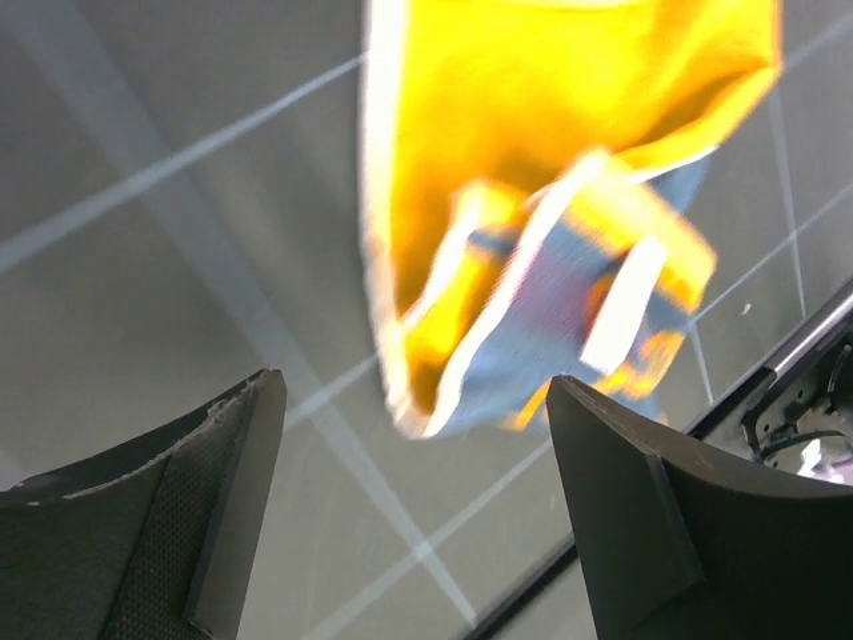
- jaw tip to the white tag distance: 10 cm
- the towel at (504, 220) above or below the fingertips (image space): Above
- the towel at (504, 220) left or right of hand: Right
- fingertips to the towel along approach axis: 7 cm
